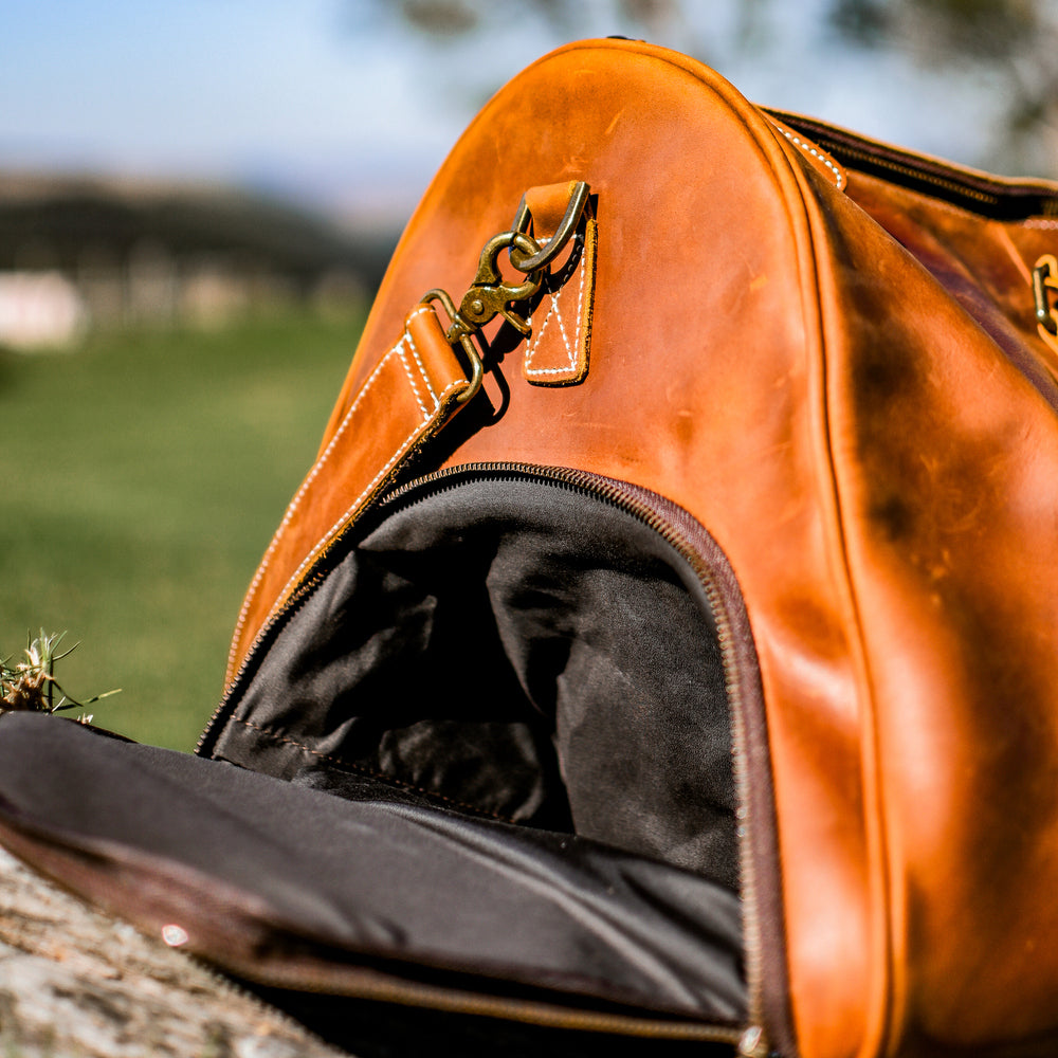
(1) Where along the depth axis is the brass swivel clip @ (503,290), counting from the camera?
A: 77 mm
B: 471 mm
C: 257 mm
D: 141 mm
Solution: B
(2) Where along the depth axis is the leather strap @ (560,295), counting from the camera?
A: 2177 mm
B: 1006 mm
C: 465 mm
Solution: C
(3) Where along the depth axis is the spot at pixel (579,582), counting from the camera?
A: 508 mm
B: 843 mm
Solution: A
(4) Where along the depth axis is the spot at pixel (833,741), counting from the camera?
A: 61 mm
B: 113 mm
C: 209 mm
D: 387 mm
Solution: D
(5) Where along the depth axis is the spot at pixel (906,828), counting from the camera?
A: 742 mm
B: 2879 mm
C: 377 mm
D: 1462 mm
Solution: C
